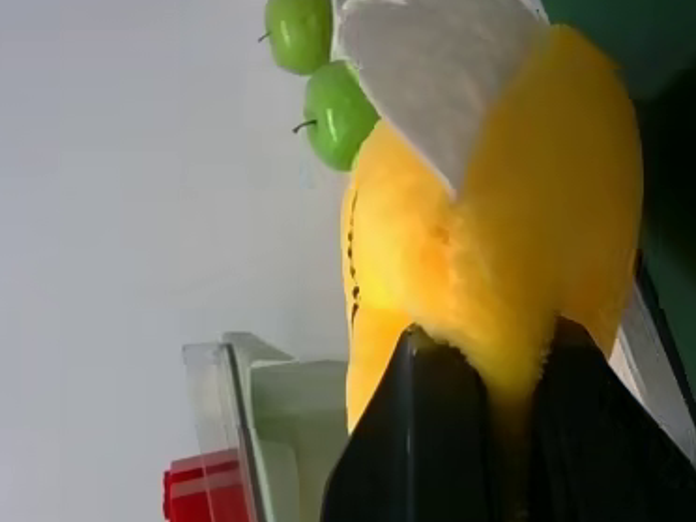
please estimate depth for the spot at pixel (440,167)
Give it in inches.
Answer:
I'd estimate 3.0 inches.
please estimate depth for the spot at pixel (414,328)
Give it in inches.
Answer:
I'd estimate 3.1 inches.
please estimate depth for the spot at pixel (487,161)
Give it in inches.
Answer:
I'd estimate 3.1 inches.
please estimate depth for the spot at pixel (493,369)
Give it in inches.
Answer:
I'd estimate 2.8 inches.
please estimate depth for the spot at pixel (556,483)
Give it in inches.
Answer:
I'd estimate 2.5 inches.
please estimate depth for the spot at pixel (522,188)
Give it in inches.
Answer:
I'd estimate 3.2 inches.
